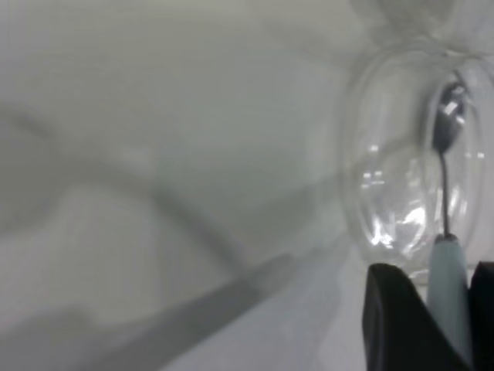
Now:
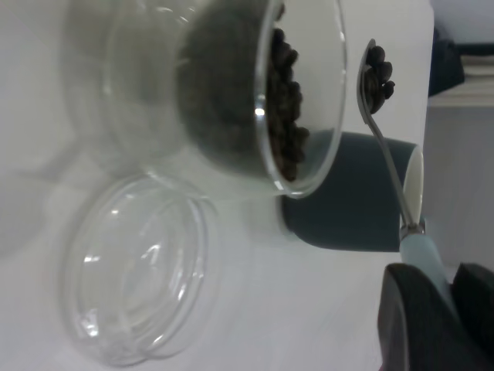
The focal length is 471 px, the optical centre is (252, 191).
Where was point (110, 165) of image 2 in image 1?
[379, 36]
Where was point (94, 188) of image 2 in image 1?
[370, 66]
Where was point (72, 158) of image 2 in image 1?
[344, 33]
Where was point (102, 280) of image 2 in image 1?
[396, 174]
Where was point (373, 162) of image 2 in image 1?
out of view
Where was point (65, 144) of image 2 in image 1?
[335, 16]
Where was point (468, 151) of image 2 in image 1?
out of view
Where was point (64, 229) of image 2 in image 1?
[353, 117]
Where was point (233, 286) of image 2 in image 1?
out of view
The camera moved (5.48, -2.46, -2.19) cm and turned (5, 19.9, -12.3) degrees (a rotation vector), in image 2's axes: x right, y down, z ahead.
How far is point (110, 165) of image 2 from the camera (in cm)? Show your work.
Match in image 1: (379, 36)
Lens distortion: small
With the camera's turn undone = (379, 36) rotated by (-5, -19.9, 12.3) degrees = (236, 97)
Shift in x = 236 − 110 = 126 px
Pixels from centre = 236 − 252 = -16 px
Depth = (focal length × move right − pixels from centre × move ahead) / shift = (471 × 5.48 − (-16) × (-2.19)) / 126 = (2581.08 − 35.04) / 126 = 2546.04 / 126 = 20.2 cm
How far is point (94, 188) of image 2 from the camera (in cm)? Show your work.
Match in image 1: (370, 66)
Lens distortion: small
With the camera's turn undone = (370, 66) rotated by (-5, -19.9, 12.3) degrees = (223, 122)
Shift in x = 223 − 94 = 129 px
Pixels from centre = 223 − 252 = -29 px
Depth = (focal length × move right − pixels from centre × move ahead) / shift = (471 × 5.48 − (-29) × (-2.19)) / 129 = (2581.08 − 63.51) / 129 = 2517.57 / 129 = 19.5 cm
